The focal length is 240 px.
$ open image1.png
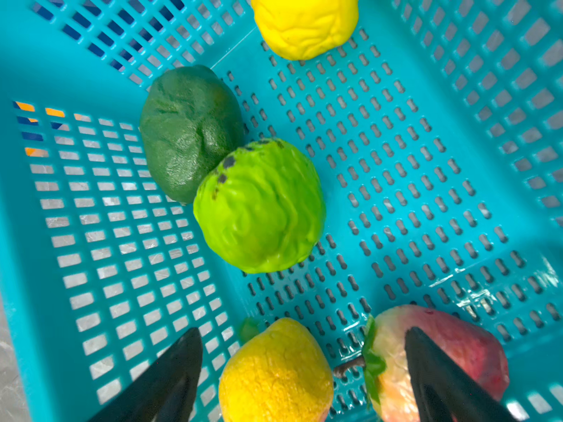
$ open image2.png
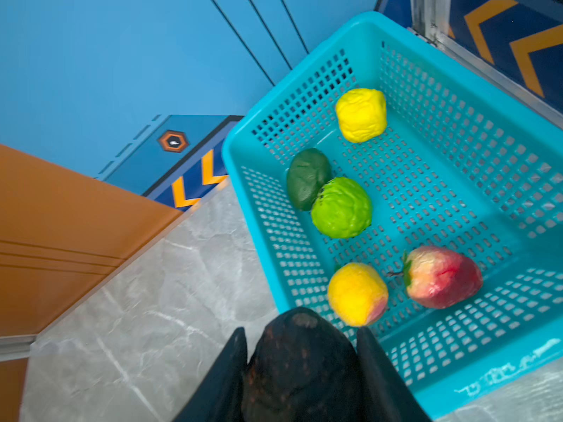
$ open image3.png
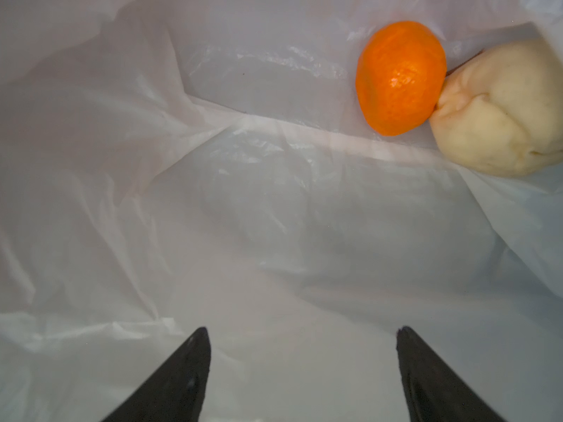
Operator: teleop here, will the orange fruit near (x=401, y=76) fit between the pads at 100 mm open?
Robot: yep
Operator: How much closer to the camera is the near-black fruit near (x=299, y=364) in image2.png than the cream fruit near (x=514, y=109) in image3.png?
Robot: 51 mm
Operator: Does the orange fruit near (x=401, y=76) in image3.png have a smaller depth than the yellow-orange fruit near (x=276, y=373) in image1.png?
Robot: nope
